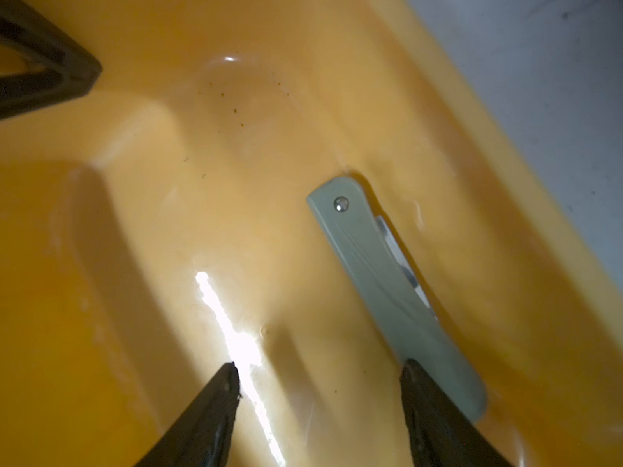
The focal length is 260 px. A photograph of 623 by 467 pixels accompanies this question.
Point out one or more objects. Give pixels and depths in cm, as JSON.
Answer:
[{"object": "fruit knife", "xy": [386, 283], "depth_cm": 10.5}]

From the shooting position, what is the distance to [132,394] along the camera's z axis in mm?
125

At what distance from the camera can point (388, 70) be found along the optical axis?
0.112 meters

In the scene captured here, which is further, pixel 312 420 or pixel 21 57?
pixel 312 420

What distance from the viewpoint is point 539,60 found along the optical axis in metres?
0.103

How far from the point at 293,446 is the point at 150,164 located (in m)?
0.137

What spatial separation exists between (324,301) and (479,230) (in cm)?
7.0

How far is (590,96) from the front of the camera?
101 millimetres

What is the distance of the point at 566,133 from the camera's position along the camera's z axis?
0.102 meters

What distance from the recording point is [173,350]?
4.88 inches

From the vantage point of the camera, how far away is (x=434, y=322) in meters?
0.104

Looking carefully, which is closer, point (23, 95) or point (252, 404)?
point (23, 95)

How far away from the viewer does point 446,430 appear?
0.215ft

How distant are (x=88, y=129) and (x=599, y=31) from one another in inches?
8.61

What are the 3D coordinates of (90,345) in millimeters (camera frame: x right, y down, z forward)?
(-103, 48, 124)

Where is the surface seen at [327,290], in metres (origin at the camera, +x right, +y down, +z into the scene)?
(0.007, 0.023, 0.114)

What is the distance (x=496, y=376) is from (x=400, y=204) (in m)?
0.075

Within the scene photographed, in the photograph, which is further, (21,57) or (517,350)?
(517,350)
